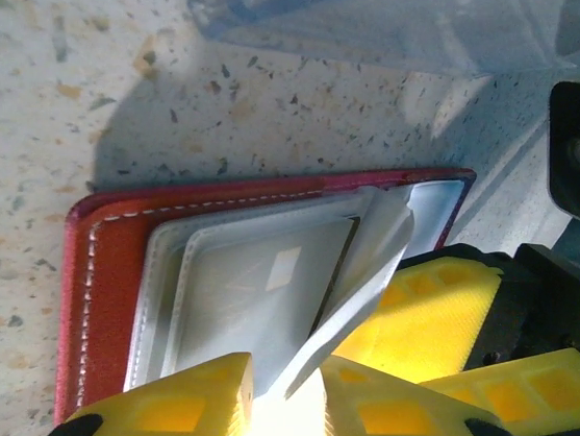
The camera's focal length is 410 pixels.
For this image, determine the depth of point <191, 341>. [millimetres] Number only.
86

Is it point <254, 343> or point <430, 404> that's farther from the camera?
point <254, 343>

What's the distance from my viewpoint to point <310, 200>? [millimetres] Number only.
95

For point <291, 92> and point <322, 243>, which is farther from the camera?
point <322, 243>

